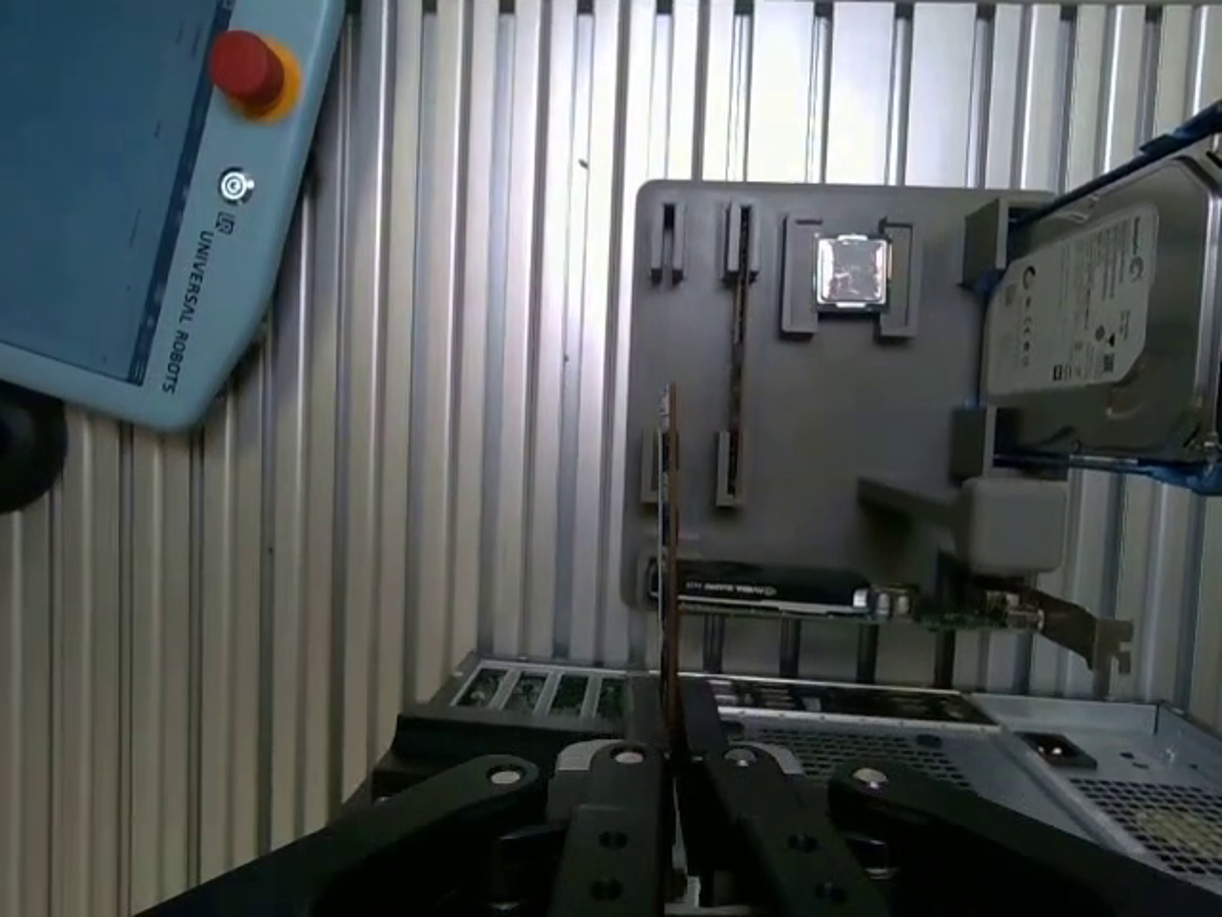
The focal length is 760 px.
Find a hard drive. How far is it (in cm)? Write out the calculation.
Location: (1098, 316)
Endpoints: (1101, 180), (1101, 463)
Span in pixels = 463 − 180 = 283 px
True span ≈ 10.5 cm
Distance from the camera = focal length × true span ÷ span in pixels = 760 × 10.5 ÷ 283 = 28.2 cm
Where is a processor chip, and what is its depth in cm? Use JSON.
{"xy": [850, 270], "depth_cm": 35.7}
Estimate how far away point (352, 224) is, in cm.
38.7
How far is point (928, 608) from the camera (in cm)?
30.8
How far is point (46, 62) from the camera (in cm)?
36.3
